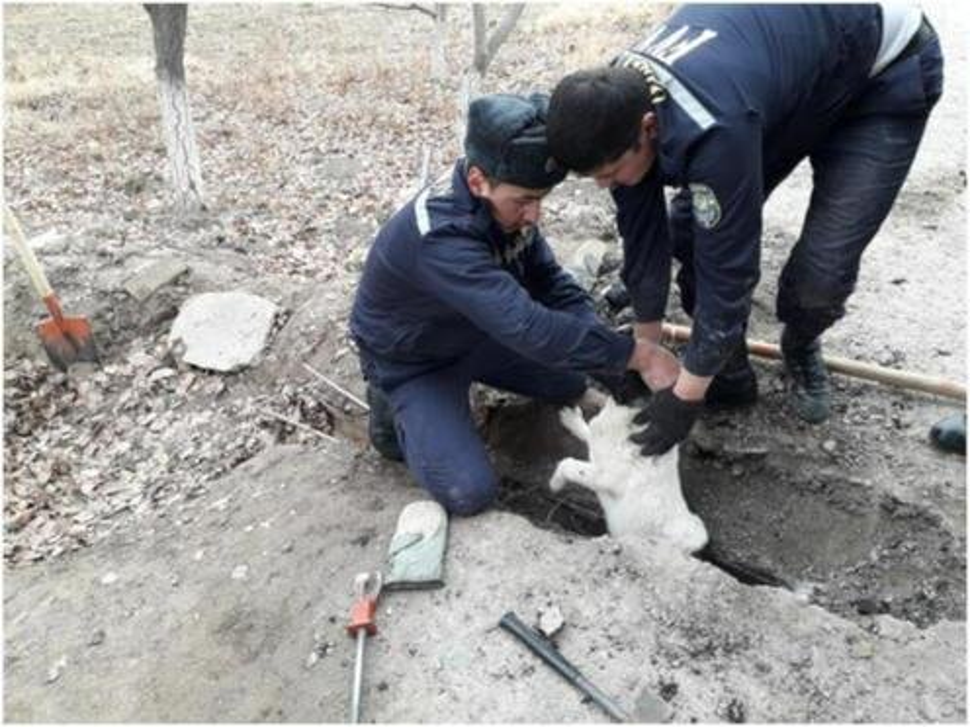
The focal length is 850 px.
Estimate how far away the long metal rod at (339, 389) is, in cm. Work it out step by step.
Edge pixels: (301, 364), (369, 407)
Physical size: about 41.2 cm
Size in pixels = sqrt((369 - 301)^2 + (407 - 364)^2) = 80 px
Depth = focal length * physical size / size in pixels = 850 * 41.2 / 80 = 437.8 cm
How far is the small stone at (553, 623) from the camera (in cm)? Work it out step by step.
Edge pixels: (551, 605), (551, 637)
Physical size: about 10.4 cm
Size in pixels = 637 - 605 = 32 px
Depth = focal length * physical size / size in pixels = 850 * 10.4 / 32 = 276.2 cm
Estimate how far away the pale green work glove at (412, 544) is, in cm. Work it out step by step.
Edge pixels: (422, 500), (412, 587)
Physical size: about 31.4 cm
Size in pixels = sqrt((422 - 412)^2 + (587 - 500)^2) = 88 px
Depth = focal length * physical size / size in pixels = 850 * 31.4 / 88 = 303.3 cm
